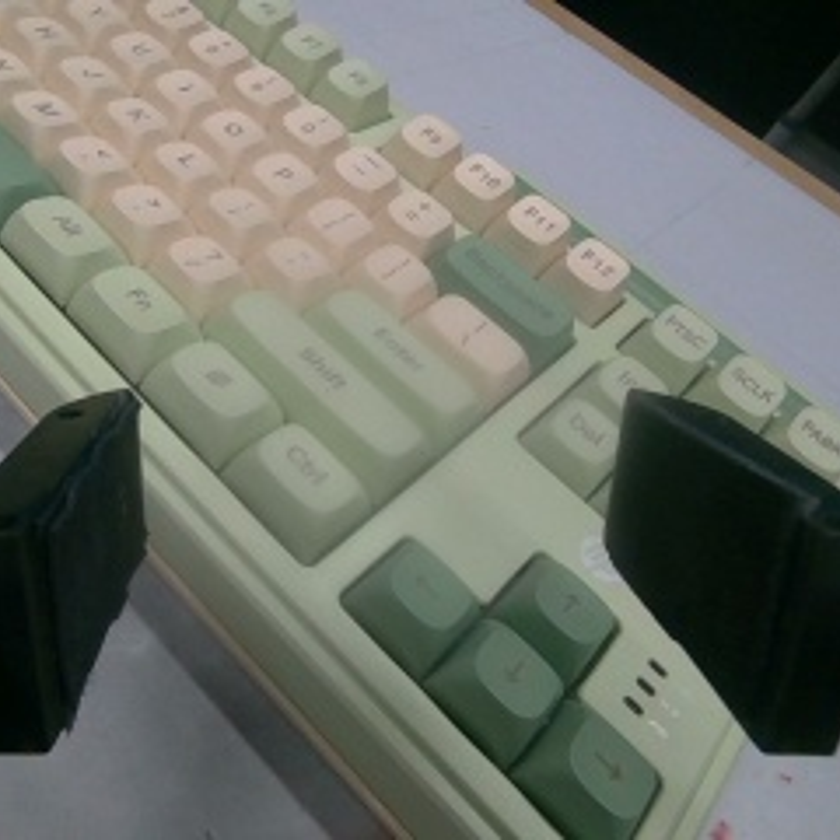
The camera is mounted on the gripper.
What gripper opening do I need for the Ctrl key seen at (288, 481)?

2.1 cm.

Estimate depth: the keyboard seen at (145, 180).

17.6 cm.

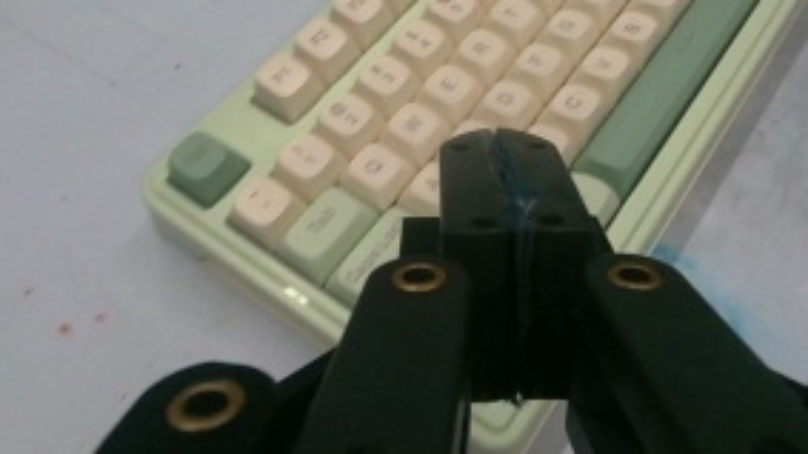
What gripper opening do I need for the green Ctrl key seen at (204, 164)?

2.0 cm.

Estimate depth: the keyboard seen at (572, 12).

21.1 cm.

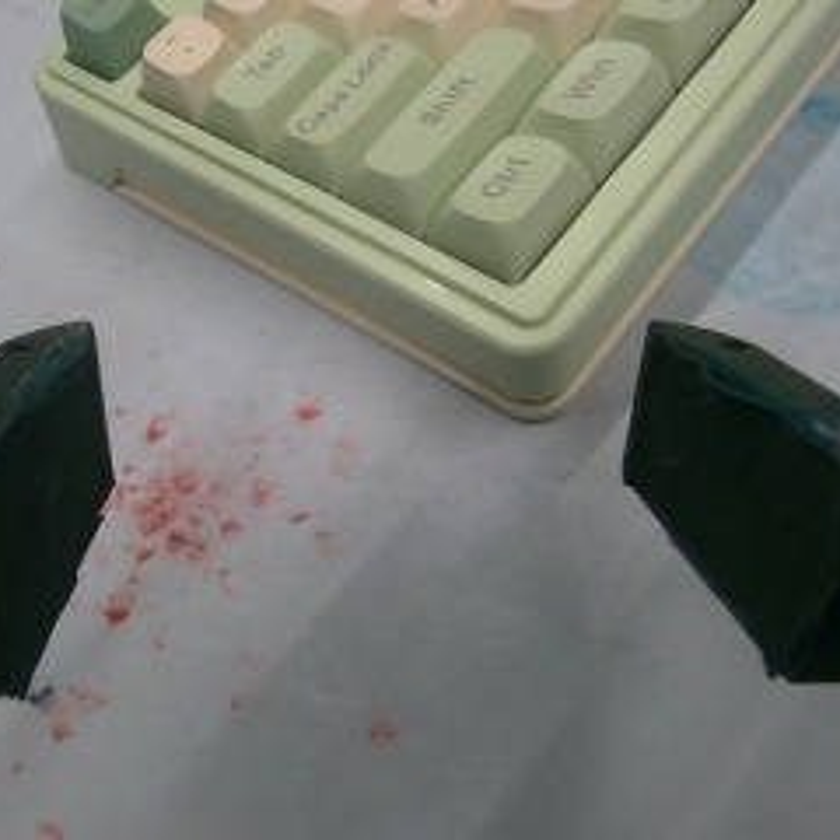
Estimate depth: the keyboard seen at (467, 162).

12.6 cm.

